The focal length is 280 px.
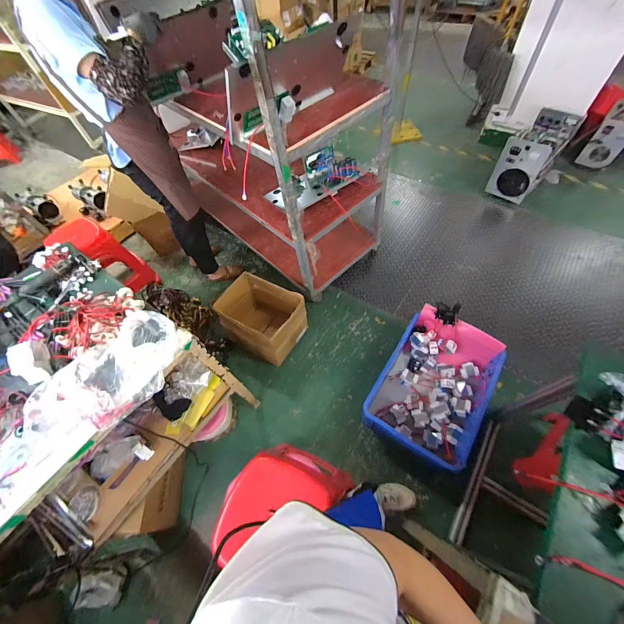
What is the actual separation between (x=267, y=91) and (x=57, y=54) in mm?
721

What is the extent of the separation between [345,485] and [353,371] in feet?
1.837

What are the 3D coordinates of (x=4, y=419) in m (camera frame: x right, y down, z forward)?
(-0.794, 0.277, 0.721)

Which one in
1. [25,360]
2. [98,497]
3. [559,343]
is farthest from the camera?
[559,343]

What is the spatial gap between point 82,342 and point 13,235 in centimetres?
189.9

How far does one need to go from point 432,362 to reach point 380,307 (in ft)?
1.445

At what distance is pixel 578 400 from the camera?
638 millimetres

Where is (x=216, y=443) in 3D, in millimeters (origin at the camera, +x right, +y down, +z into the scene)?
(-448, 618, 1312)

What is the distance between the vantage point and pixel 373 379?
1.426m

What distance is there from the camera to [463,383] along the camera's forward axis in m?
1.310

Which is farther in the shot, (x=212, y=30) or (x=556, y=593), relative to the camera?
(x=212, y=30)

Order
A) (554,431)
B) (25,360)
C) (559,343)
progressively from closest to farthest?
(25,360)
(554,431)
(559,343)

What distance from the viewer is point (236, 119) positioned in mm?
923

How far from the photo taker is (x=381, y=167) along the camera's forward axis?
4.507 ft

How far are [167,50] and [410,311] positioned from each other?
167.8 centimetres

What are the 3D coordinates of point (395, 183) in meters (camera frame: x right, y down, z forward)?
(0.709, -1.092, 2.369)

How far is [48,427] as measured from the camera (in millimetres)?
683

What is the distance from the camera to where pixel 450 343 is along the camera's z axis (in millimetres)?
1365

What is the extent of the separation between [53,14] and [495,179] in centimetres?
243.0

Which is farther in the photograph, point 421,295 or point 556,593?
point 421,295

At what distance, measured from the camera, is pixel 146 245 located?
7.147 ft

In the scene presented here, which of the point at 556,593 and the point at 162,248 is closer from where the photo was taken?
the point at 556,593

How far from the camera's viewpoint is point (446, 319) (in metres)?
1.325
